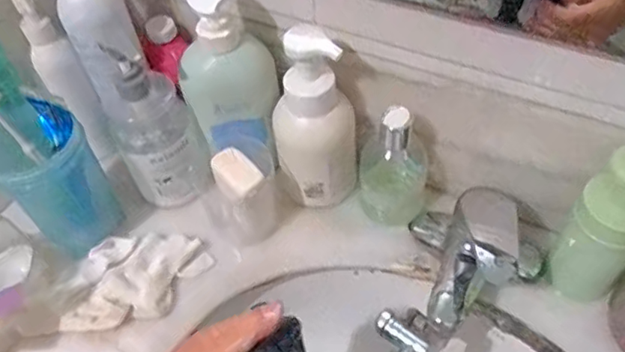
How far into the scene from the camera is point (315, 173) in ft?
1.797

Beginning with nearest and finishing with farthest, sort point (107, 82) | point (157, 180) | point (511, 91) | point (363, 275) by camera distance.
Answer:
point (511, 91) → point (107, 82) → point (157, 180) → point (363, 275)

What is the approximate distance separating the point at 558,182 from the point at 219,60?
330 mm

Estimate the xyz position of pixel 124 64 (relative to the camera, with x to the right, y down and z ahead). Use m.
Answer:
(-0.166, -0.099, 0.498)

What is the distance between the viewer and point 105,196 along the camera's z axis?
577 millimetres

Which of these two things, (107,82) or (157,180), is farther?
(157,180)

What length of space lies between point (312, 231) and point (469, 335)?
0.202m

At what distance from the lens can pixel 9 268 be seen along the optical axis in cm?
57.2

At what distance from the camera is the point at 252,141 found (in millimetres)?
575

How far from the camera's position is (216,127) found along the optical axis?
1.837 feet

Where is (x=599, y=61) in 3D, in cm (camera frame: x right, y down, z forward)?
(21.9, -8.7, 43.1)

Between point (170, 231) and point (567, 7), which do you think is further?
point (567, 7)

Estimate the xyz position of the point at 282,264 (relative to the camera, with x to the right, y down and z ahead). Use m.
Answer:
(-0.031, 0.090, 0.570)

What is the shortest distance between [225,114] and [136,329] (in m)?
0.220

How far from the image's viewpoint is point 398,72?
509 millimetres

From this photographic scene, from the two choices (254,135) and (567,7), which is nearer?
(254,135)

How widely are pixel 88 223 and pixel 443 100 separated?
37.7cm

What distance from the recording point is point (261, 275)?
0.565 meters

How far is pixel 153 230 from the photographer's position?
0.584 metres

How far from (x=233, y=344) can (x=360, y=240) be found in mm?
242

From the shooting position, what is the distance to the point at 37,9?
21.11 inches

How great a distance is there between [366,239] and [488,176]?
13.5 cm

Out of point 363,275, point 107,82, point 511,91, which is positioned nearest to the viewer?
point 511,91
